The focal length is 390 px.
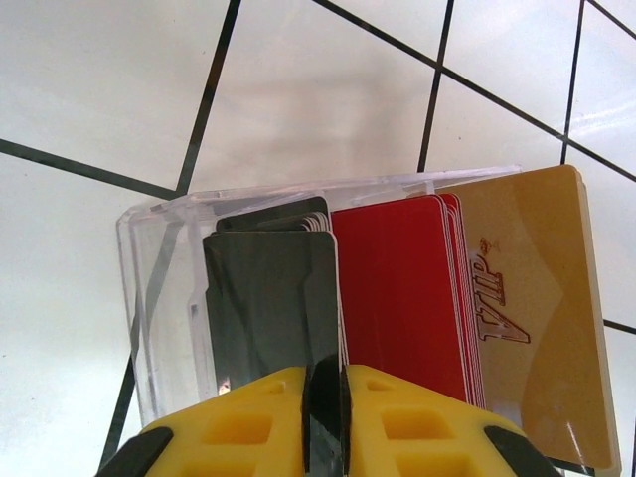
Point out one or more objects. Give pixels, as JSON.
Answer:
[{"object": "small clear rack", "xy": [160, 288]}, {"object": "black credit card", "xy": [273, 299]}, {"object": "tan card marked VIP", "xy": [527, 309]}]

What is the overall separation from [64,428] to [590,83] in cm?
32.3

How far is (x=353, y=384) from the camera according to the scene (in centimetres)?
7.9

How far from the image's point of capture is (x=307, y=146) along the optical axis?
6.34 inches

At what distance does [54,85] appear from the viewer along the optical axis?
0.408ft

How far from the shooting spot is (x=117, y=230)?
0.130 meters

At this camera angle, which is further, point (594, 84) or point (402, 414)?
point (594, 84)

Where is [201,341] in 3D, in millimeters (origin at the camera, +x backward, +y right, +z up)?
(-137, -41, -35)

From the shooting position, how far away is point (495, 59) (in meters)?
0.211

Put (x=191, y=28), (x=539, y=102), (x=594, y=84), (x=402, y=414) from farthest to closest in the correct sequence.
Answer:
(x=594, y=84) → (x=539, y=102) → (x=191, y=28) → (x=402, y=414)

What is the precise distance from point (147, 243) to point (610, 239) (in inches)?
10.61

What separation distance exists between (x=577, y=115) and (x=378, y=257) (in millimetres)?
226

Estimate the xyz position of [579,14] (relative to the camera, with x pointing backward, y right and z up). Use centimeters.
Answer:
(-24.5, 16.5, 14.4)

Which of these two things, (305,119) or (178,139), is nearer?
(178,139)

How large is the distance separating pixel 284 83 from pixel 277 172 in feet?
0.120

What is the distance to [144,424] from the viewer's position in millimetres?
130

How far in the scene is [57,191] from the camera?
12.3 cm

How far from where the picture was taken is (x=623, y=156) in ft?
0.846
